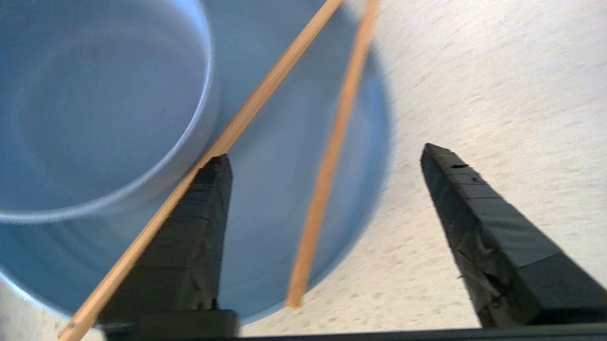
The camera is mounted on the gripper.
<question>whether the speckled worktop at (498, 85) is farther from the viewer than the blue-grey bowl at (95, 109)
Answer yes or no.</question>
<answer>Yes</answer>
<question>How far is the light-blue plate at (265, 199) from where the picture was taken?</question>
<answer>17.3cm</answer>
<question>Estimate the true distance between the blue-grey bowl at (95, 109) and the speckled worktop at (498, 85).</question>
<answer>23.7cm</answer>
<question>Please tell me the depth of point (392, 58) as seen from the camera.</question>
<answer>19.2cm</answer>
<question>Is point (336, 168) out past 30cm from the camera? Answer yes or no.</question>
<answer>No</answer>
